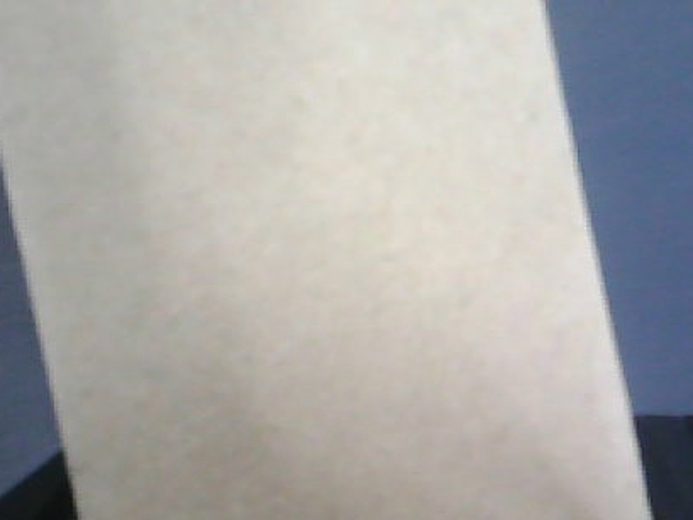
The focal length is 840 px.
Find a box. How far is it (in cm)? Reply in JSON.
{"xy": [309, 273], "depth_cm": 7.8}
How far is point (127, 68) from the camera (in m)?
0.078
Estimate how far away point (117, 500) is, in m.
0.079
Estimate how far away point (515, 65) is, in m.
0.083
